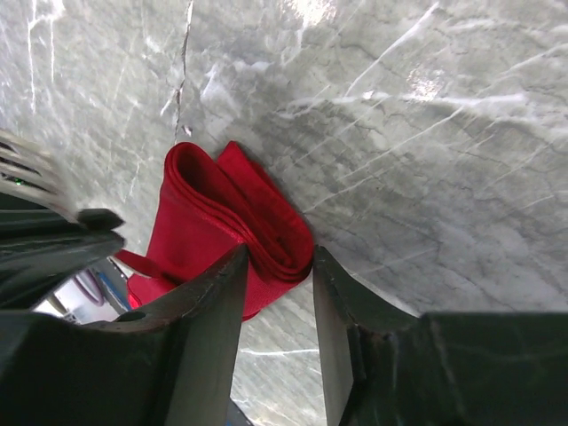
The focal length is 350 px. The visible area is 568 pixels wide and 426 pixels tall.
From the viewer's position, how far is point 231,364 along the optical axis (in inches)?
4.56

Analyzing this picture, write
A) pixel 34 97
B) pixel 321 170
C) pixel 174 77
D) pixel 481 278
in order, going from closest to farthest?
pixel 481 278
pixel 321 170
pixel 174 77
pixel 34 97

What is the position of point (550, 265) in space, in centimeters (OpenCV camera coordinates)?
(7.4, 1.6, 9.8)

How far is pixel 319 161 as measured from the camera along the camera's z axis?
0.135 m

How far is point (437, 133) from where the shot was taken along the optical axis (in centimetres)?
10.2

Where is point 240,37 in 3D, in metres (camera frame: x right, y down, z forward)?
(-0.019, -0.066, 0.132)

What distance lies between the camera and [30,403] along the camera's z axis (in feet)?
0.110

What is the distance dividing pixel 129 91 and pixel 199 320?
0.561 feet

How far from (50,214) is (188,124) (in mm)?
75

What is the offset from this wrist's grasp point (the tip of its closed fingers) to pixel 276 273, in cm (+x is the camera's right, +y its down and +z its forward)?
(-0.1, 0.8, -0.1)

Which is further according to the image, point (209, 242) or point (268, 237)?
point (209, 242)

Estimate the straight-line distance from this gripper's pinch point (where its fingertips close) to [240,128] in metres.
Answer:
0.058

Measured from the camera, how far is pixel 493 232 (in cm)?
10.5

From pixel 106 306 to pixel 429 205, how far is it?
1.700ft

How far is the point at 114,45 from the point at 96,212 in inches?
3.93

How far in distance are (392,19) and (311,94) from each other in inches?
1.43

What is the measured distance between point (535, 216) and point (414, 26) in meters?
0.061

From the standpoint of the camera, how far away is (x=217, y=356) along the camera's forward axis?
0.095 m

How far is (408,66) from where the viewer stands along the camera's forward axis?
9.8cm

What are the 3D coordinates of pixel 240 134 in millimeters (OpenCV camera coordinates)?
(-22, -34, 156)

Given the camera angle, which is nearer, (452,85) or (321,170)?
(452,85)

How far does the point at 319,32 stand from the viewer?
11.1 cm

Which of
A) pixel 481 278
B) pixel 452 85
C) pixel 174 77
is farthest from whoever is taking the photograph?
pixel 174 77

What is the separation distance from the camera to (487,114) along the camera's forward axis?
3.59 inches

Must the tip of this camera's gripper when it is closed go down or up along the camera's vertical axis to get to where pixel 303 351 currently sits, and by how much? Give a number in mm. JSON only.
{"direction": "down", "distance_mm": 65}

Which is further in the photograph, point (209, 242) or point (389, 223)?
point (209, 242)

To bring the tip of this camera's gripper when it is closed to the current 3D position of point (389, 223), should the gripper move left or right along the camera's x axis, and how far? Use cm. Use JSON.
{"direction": "right", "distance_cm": 4.1}
